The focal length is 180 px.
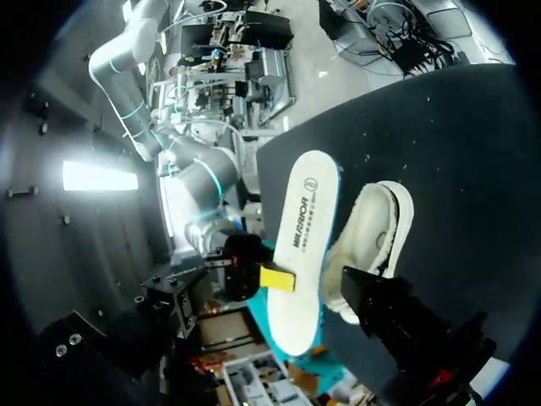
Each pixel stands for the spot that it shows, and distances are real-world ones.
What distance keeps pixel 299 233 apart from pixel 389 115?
0.207 metres

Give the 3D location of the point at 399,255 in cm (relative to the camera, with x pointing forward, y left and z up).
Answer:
(21.5, -18.7, -7.1)

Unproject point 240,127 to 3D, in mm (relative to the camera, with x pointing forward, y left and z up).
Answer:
(3069, 650, 1501)

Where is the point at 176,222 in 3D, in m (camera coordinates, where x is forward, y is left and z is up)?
(4.403, 2.739, -0.424)

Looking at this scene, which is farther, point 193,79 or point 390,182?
point 193,79

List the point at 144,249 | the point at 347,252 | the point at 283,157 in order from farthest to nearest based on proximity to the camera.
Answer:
the point at 144,249 > the point at 283,157 > the point at 347,252

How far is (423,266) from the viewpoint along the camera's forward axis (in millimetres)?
174

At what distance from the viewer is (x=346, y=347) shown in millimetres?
340

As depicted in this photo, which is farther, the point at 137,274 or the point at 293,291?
the point at 137,274

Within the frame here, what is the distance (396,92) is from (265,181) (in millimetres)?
572

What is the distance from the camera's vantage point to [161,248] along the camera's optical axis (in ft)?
14.164

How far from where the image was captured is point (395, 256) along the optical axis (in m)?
0.205

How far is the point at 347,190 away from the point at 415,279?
0.194 metres

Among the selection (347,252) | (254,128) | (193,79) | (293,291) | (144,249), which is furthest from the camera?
(144,249)

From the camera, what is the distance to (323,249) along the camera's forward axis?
149 mm

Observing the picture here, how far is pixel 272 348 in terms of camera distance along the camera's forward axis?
482mm

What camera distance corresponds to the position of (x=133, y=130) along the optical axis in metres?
0.406

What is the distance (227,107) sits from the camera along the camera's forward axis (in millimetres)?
3010

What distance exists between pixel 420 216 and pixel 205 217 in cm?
38.6

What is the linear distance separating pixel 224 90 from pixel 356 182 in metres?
3.896

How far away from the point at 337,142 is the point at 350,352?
1.666ft

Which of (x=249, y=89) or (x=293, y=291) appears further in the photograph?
(x=249, y=89)

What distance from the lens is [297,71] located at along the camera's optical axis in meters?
1.396
